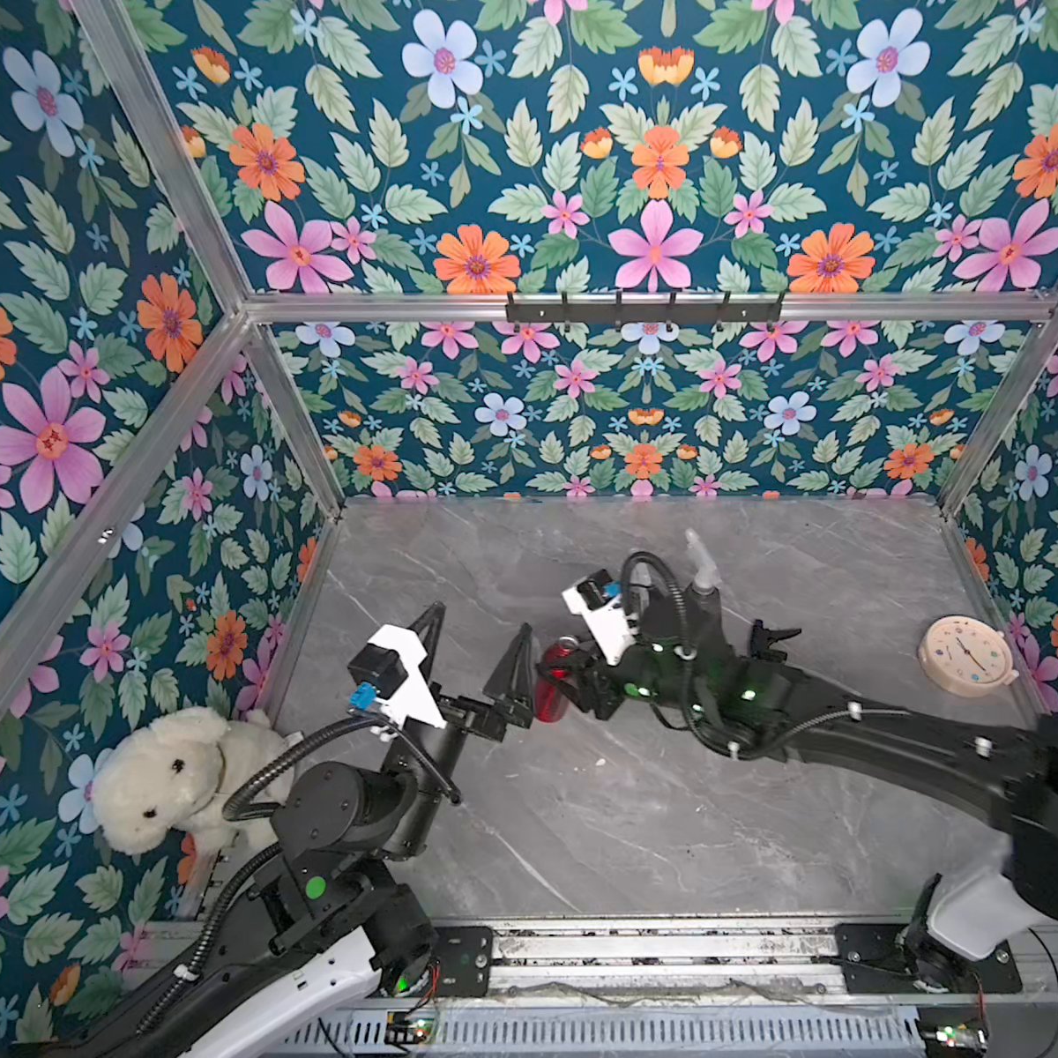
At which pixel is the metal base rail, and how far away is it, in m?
(502, 989), 0.745 m
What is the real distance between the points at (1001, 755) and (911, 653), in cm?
58.4
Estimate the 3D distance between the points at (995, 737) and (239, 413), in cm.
105.0
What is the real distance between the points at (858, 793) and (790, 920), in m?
0.194
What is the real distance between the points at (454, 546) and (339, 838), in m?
0.773
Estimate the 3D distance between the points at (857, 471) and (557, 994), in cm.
97.9
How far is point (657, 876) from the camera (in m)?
0.818
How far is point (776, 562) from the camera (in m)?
1.146
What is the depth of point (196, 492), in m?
0.885
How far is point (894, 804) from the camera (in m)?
0.872
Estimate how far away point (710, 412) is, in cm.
112.3
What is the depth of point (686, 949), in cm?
76.7
